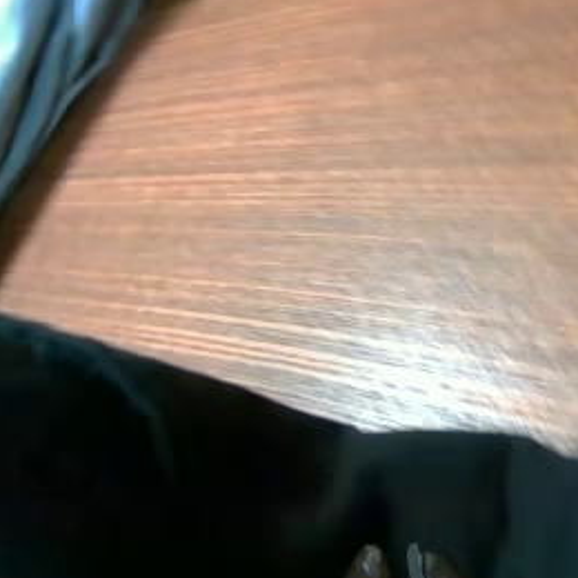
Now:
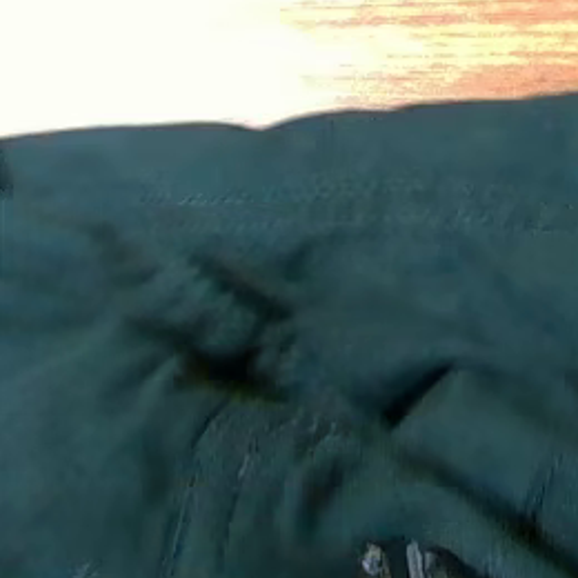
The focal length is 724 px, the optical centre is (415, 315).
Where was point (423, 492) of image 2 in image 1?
moved
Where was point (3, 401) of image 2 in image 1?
out of view
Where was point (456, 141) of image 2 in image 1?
out of view
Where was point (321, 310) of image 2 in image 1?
out of view
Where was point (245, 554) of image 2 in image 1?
out of view
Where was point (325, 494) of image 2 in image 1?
moved
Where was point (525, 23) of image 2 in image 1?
out of view
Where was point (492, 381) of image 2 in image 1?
out of view
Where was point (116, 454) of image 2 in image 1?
out of view
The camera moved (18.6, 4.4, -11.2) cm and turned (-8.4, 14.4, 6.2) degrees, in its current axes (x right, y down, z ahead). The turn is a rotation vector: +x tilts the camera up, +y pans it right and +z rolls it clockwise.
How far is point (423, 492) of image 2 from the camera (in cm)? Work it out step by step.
Match in image 1: it moved, so can't triangulate
Depth by eye ≈ 12.3 cm
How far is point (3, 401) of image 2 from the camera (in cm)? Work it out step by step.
Match in image 1: out of view, so can't triangulate
Depth by eye ≈ 14.8 cm
